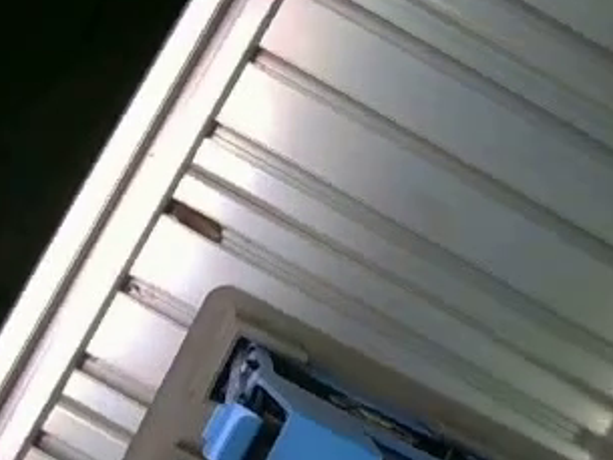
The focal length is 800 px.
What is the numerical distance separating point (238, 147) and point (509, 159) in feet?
0.411

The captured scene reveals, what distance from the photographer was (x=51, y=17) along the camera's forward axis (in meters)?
1.175

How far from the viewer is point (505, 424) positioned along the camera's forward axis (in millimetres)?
364

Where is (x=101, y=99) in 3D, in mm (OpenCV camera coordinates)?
(-308, -196, 1179)

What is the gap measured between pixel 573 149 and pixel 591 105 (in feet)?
0.074

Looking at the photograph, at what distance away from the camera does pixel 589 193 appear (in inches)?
14.74

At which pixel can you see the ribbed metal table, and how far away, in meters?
(589, 91), 0.376 meters

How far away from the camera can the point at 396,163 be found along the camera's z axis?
0.368m

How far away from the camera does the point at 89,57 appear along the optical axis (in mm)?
1179

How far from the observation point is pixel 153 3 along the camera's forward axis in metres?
1.192

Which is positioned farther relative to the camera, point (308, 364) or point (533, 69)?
point (533, 69)

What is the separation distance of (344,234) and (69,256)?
12.5 cm

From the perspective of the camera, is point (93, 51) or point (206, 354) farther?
point (93, 51)

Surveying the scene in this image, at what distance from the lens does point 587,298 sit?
37.3cm

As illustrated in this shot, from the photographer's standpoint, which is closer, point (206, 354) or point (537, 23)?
point (206, 354)

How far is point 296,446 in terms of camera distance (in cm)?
20.1

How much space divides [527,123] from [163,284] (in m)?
0.183

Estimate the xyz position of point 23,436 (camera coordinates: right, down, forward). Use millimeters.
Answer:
(-127, 93, 350)
